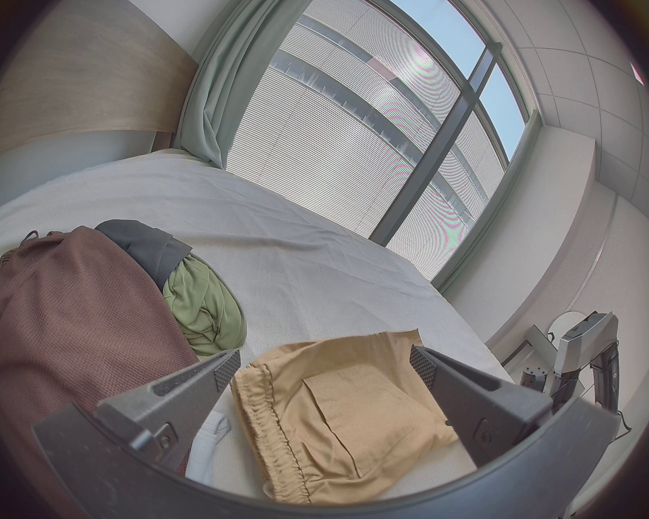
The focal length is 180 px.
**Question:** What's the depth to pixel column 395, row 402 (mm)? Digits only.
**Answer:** 230

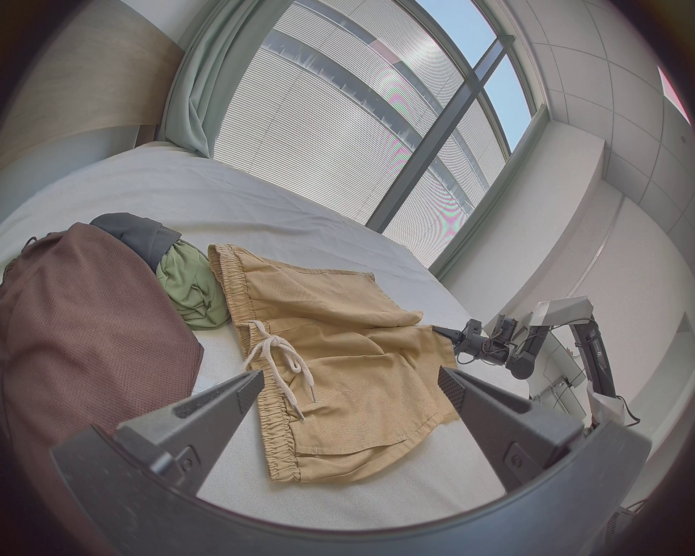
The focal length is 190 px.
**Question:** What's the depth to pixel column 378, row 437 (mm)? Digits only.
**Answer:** 196

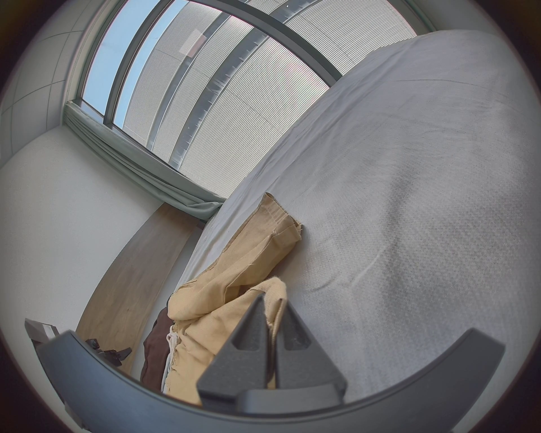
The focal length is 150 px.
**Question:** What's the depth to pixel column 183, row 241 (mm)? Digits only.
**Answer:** 1137

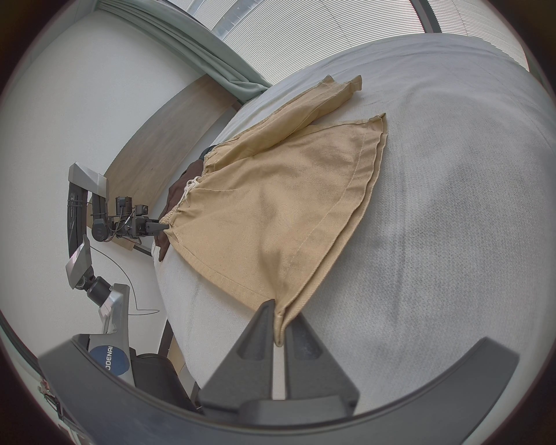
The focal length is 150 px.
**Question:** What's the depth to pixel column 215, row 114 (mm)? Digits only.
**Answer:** 1024

